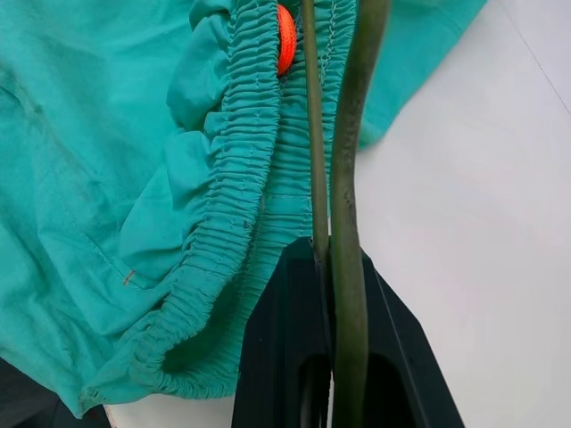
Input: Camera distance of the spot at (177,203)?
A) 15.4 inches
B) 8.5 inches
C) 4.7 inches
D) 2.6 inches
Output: C
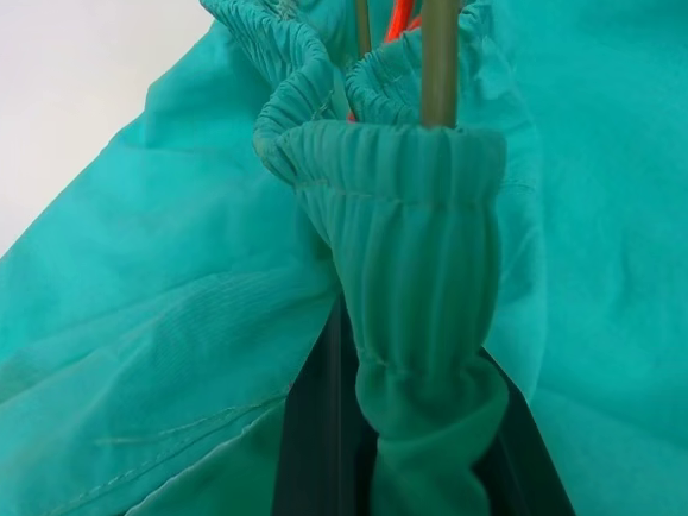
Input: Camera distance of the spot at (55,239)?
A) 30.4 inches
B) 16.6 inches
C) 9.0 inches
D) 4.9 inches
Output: D
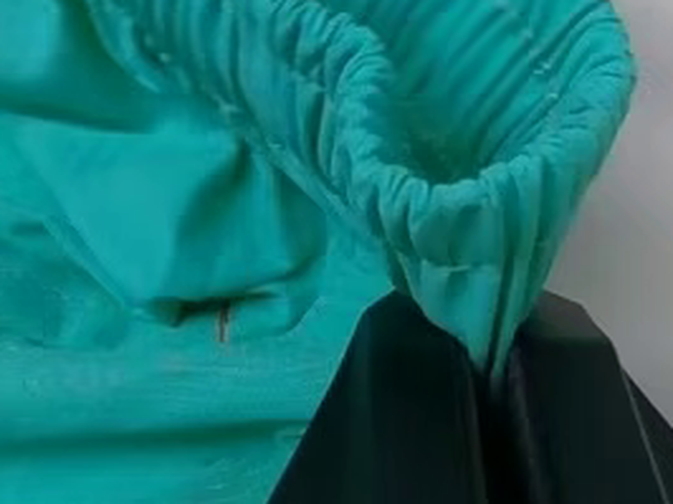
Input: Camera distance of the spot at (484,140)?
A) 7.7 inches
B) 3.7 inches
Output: B
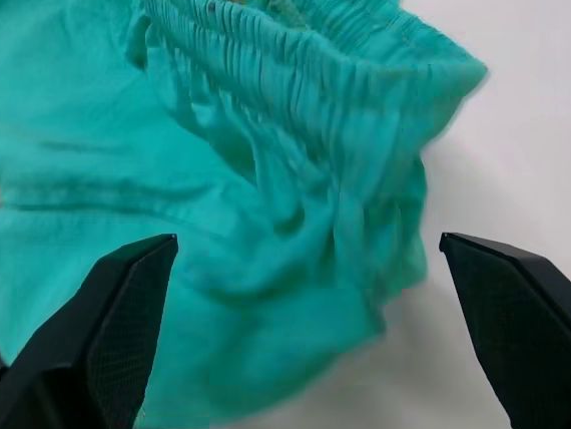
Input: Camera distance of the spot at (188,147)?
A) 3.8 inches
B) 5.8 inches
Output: B
